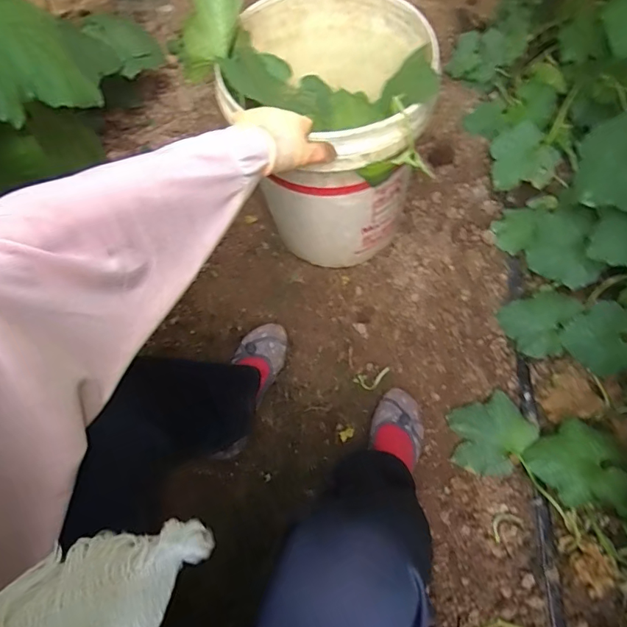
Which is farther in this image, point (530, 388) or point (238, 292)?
point (238, 292)

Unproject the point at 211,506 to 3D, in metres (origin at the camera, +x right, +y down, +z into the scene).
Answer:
(-0.172, 0.328, 0.770)

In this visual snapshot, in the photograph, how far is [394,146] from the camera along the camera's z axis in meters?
0.586

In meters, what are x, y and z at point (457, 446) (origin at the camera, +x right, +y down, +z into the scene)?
(0.239, 0.221, 0.734)

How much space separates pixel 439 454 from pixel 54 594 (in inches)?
26.44

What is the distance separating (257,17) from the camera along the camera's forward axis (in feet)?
2.218

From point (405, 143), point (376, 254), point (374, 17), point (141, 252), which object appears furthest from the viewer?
point (376, 254)

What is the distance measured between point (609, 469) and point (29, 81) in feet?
2.951

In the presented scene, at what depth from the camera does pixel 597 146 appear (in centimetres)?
59.8

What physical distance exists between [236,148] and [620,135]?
1.661ft

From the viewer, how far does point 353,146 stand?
1.879ft

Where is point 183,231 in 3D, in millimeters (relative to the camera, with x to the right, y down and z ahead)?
(-117, -74, 412)

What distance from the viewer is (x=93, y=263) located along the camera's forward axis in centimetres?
34.6

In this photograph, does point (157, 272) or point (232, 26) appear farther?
point (232, 26)

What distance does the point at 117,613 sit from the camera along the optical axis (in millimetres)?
176

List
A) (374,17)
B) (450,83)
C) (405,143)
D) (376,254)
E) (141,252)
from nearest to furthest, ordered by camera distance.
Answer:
1. (141,252)
2. (405,143)
3. (374,17)
4. (376,254)
5. (450,83)

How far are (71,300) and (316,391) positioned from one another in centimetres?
54.3

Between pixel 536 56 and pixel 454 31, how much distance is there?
0.869 ft

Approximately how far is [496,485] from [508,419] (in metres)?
0.103

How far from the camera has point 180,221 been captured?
407 millimetres

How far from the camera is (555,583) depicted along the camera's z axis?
2.095 ft

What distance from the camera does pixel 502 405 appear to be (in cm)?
71.1

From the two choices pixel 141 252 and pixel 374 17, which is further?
pixel 374 17
